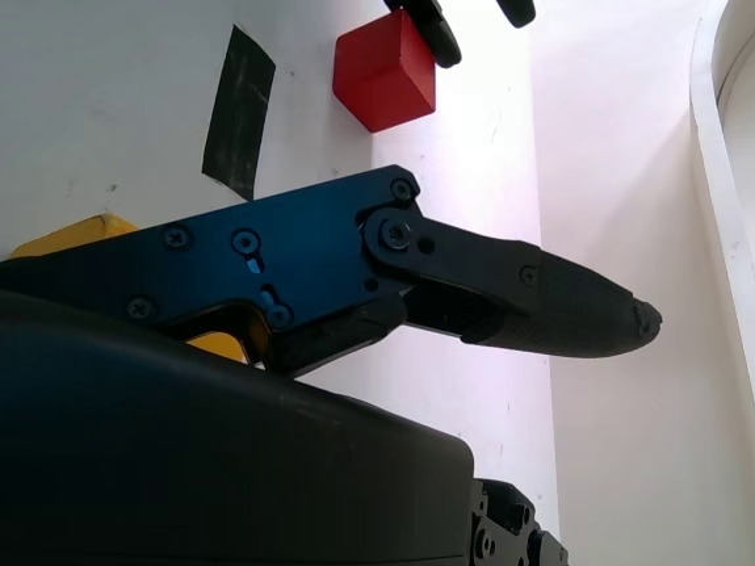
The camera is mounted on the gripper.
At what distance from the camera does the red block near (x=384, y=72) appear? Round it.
28 centimetres
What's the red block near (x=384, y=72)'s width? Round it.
6 centimetres
